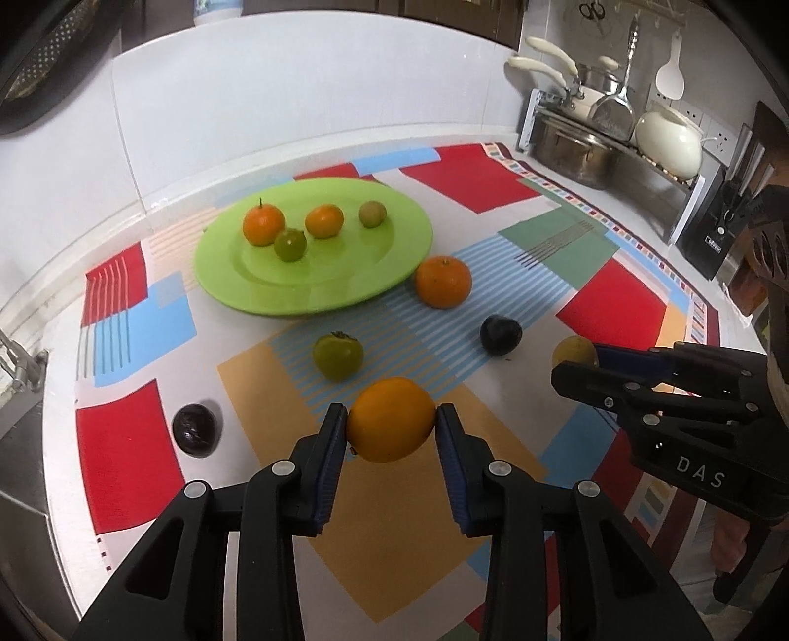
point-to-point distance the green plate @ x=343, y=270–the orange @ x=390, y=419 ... 16.2 centimetres
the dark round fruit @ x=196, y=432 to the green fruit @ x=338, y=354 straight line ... 9.2 centimetres
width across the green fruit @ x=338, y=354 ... 2.8 centimetres
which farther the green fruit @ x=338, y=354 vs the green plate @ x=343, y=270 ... The green plate
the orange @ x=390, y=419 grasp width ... 3.0 centimetres
